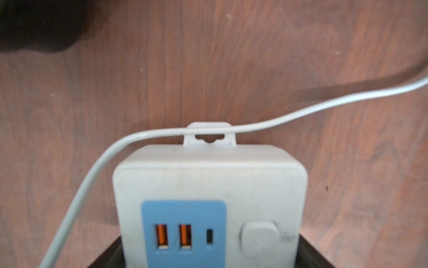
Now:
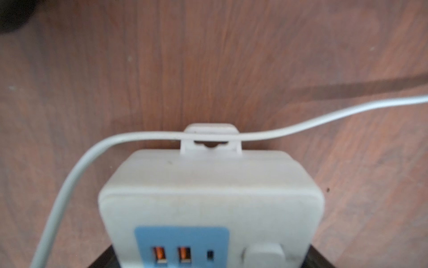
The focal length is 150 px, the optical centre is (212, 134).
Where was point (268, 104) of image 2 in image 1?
[254, 102]
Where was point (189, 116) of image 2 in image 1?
[187, 114]
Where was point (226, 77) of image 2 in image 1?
[217, 80]
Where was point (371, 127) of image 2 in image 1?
[355, 121]
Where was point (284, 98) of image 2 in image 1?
[267, 96]
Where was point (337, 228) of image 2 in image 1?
[347, 238]
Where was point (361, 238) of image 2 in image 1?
[379, 253]
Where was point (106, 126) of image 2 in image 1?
[119, 125]
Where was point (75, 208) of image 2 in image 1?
[84, 206]
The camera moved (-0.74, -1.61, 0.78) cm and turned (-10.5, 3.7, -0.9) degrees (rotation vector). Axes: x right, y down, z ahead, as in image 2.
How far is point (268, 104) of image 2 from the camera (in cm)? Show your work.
In image 1: (254, 102)
Lens distortion: small
With the camera's turn undone = (254, 102) rotated by (10.5, -3.7, 0.9) degrees = (247, 73)
Shift in y = 73 − 104 = -31 px
Pixels from centre = 73 − 134 = -61 px
Depth = (focal length × move down − pixels from centre × move ahead) ÷ shift = (150 × (-1.61) − (-61) × 0.78) ÷ (-31) = (-241.5 − (-47.58)) ÷ (-31) = -193.92 ÷ (-31) = 6.3 cm
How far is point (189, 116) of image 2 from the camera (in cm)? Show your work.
In image 1: (187, 114)
Lens distortion: small
With the camera's turn undone = (187, 114) rotated by (10.5, -3.7, 0.9) degrees = (176, 84)
Shift in y = 84 − 116 = -32 px
Pixels from centre = 84 − 134 = -50 px
Depth = (focal length × move down − pixels from centre × move ahead) ÷ shift = (150 × (-1.61) − (-50) × 0.78) ÷ (-32) = (-241.5 − (-39)) ÷ (-32) = -202.5 ÷ (-32) = 6.3 cm
